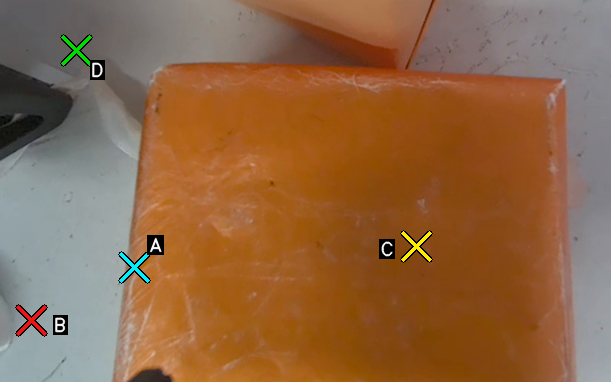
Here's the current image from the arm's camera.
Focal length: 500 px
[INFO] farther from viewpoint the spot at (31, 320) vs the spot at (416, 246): spot at (31, 320)
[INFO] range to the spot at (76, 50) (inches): 10.2
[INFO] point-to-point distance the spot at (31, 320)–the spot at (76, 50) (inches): 4.4
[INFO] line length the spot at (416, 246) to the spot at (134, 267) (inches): 3.2
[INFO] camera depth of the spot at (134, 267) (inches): 6.4
